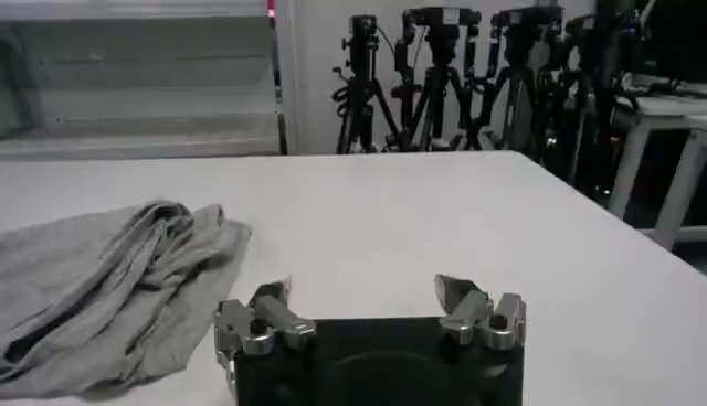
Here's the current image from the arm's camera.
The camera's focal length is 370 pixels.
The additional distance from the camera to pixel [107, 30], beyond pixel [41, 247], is 34 inches.
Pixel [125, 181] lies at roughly 24 inches from the camera.
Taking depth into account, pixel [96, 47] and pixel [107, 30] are 3 inches apart.
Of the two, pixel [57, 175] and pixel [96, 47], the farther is pixel [96, 47].
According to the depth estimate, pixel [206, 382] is 9 inches from the camera.
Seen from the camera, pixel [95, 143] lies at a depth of 42 inches.
